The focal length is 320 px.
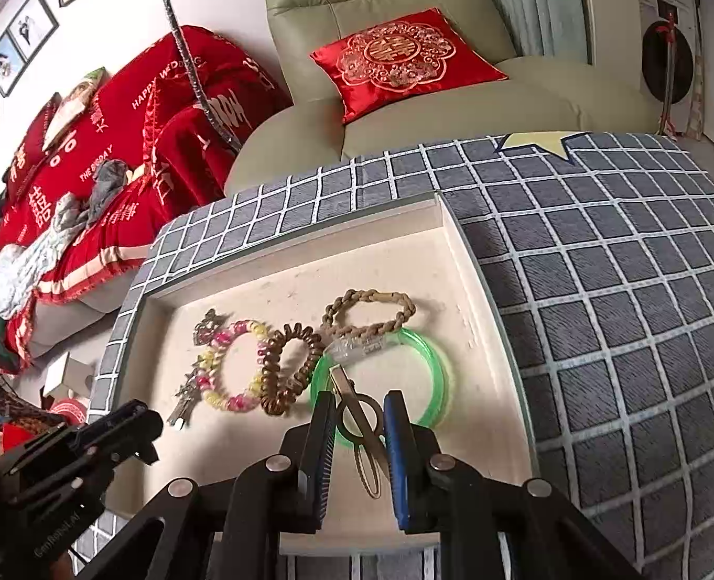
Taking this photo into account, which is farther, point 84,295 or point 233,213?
point 84,295

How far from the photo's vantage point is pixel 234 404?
19.5 cm

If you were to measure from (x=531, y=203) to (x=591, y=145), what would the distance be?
0.148 metres

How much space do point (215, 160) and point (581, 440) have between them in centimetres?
86.8

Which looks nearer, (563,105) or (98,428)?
(98,428)

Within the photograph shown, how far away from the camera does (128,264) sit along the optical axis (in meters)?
0.912

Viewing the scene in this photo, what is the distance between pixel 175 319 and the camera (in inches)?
11.12

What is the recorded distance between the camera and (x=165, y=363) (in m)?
0.251

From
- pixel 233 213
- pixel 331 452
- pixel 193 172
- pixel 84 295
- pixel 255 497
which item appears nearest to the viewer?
pixel 255 497

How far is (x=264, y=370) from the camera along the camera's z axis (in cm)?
19.7

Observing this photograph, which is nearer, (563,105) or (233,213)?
(233,213)

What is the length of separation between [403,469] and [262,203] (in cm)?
34.9

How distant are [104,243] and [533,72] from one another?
4.613 ft

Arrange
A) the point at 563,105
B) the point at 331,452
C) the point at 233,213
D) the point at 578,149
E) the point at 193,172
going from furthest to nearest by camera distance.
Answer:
the point at 193,172, the point at 563,105, the point at 233,213, the point at 578,149, the point at 331,452

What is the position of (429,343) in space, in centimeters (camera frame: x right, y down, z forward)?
(4.4, 3.2, 19.0)

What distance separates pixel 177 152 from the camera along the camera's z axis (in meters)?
0.683

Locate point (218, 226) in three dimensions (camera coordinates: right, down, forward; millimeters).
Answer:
(-170, -81, 369)

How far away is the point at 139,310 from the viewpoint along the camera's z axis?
0.264m

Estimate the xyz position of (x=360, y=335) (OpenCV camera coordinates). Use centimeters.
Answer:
(0.2, 2.6, 18.8)

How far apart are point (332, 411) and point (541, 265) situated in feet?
0.575

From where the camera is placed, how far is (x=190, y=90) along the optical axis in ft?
2.638

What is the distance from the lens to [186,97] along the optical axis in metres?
0.788

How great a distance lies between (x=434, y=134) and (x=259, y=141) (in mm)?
380
